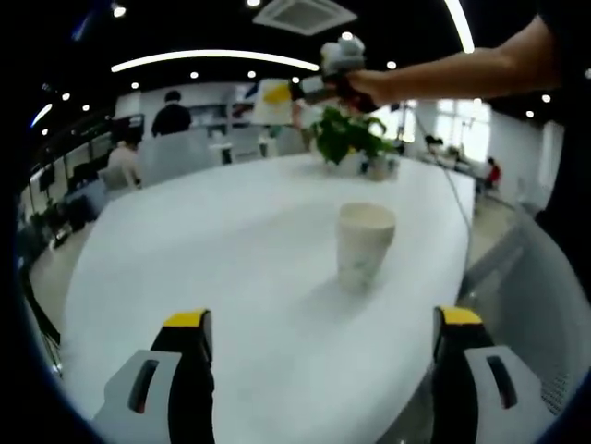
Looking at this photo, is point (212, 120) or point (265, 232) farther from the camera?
point (212, 120)

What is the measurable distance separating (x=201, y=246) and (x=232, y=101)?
540.2cm

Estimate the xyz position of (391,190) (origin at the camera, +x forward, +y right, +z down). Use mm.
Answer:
(697, 291, -142)

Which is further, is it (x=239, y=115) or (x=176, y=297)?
(x=239, y=115)

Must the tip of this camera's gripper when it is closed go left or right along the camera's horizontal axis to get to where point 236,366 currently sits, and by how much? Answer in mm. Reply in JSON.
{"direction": "left", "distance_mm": 77}

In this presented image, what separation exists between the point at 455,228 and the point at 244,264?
0.522 m

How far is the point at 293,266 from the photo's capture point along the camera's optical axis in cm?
30.2

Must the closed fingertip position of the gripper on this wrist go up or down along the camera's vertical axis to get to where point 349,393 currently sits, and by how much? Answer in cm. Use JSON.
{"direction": "down", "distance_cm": 10.5}

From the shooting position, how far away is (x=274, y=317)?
21.6cm

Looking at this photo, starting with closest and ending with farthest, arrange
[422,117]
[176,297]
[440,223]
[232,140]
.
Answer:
1. [176,297]
2. [440,223]
3. [232,140]
4. [422,117]

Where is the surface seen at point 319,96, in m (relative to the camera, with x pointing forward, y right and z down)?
(0.287, 0.008, -0.227)

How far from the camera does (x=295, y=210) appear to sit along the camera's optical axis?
492 millimetres

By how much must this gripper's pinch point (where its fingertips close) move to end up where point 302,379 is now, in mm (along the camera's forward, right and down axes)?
(24, -10, 96)

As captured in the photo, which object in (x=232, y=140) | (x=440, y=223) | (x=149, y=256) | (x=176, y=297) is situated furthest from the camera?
(x=232, y=140)

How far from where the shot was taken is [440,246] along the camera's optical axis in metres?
0.362

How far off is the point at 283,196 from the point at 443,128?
5.391 m

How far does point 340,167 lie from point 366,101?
0.552m

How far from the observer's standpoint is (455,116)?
3486 mm

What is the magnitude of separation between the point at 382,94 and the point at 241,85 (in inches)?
221.47

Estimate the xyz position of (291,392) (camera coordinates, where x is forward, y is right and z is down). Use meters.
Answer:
(0.134, -0.022, 0.153)

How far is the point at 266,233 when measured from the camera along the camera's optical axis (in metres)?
0.387

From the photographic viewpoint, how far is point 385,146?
74.2 centimetres

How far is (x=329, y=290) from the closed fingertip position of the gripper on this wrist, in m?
0.142

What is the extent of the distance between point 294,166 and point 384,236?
898 mm

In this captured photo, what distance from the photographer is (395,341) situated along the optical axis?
0.605ft

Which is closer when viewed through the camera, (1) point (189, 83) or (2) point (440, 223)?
(2) point (440, 223)

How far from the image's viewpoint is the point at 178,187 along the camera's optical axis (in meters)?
0.695
